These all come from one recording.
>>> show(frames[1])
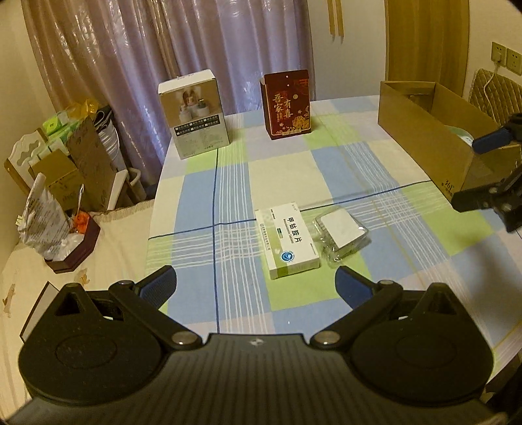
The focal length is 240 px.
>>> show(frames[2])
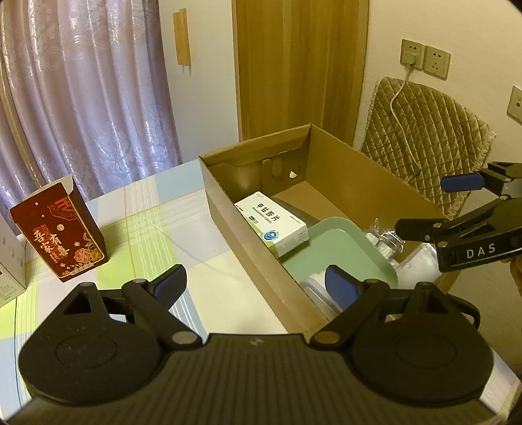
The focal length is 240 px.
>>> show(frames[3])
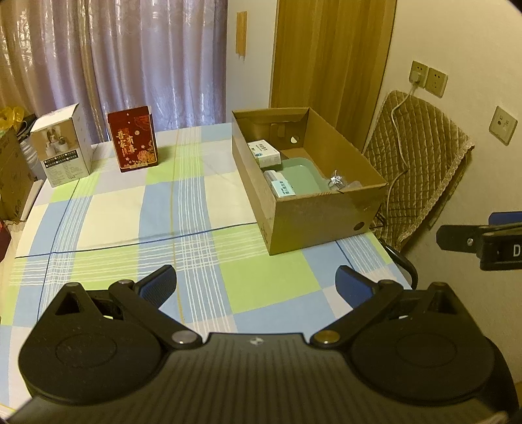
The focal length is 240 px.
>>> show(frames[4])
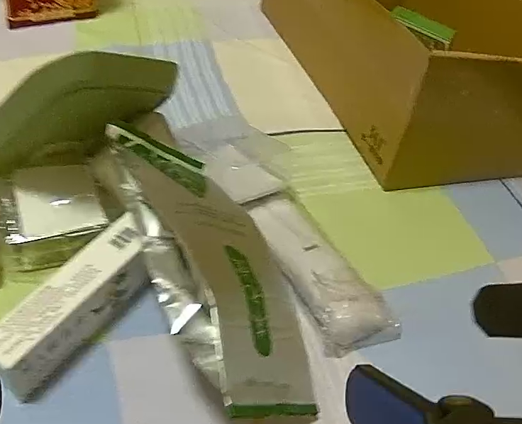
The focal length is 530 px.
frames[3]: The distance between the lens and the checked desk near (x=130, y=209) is 47 centimetres.
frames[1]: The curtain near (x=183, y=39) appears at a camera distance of 113 centimetres.
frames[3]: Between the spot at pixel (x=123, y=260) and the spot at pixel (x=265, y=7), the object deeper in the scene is the spot at pixel (x=265, y=7).
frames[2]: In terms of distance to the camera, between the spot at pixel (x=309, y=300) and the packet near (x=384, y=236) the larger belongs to the packet near (x=384, y=236).
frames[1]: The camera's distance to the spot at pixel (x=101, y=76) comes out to 114 centimetres.
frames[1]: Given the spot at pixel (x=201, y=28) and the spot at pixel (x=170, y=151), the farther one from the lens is the spot at pixel (x=201, y=28).
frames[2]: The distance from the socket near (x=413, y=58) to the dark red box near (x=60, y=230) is 91 centimetres.
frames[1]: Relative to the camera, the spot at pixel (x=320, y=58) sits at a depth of 119 centimetres.
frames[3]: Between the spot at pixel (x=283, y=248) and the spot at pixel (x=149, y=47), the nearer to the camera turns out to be the spot at pixel (x=283, y=248).
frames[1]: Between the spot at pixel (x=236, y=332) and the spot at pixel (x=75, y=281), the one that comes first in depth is the spot at pixel (x=236, y=332).
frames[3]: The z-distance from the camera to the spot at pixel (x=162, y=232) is 43 centimetres.
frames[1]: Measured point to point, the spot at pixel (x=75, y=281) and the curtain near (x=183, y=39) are 136 centimetres apart.
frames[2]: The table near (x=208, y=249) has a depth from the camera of 37 centimetres.
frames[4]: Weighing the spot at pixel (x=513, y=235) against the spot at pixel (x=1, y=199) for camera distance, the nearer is the spot at pixel (x=1, y=199).
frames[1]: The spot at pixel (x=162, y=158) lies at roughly 160 centimetres from the camera.
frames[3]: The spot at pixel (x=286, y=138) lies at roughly 63 centimetres from the camera.
